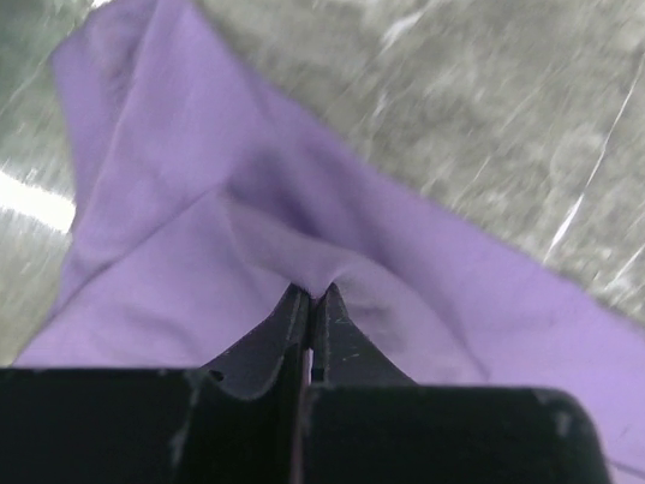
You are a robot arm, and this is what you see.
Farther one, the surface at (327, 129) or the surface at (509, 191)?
surface at (509, 191)
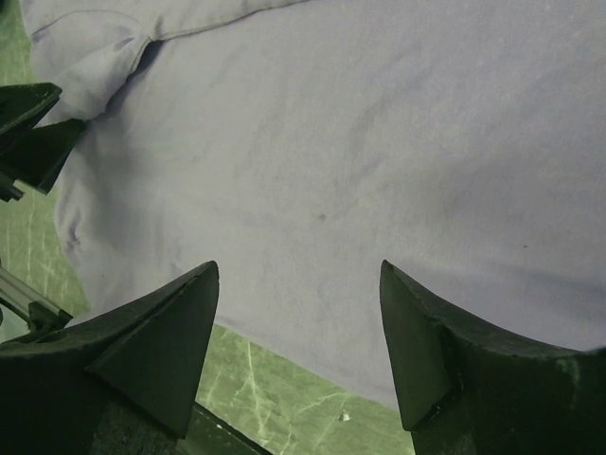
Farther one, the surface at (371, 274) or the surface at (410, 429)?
surface at (371, 274)
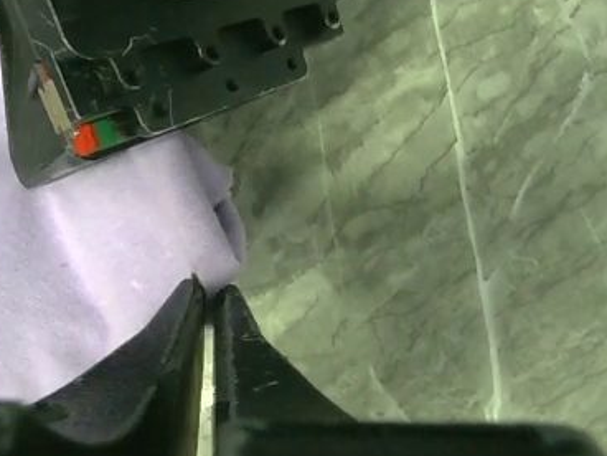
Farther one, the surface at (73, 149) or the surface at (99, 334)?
surface at (99, 334)
